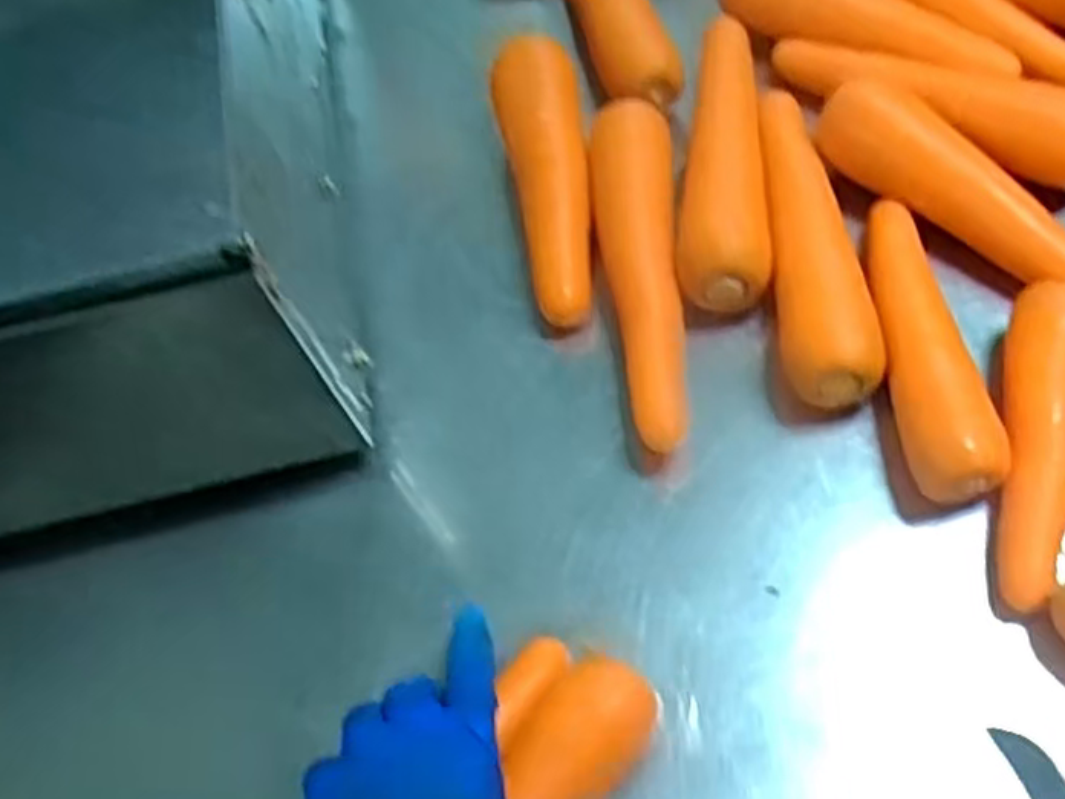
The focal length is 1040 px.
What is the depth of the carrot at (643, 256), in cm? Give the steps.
Opposite edges: (627, 100), (650, 452)
Physical size ≈ 18.2 cm
Size in pixels = √((650 - 627)² + (452 - 100)²) = 353 px
Distance = focal length × physical size / size in pixels = 1040 × 18.2 / 353 = 53.6 cm
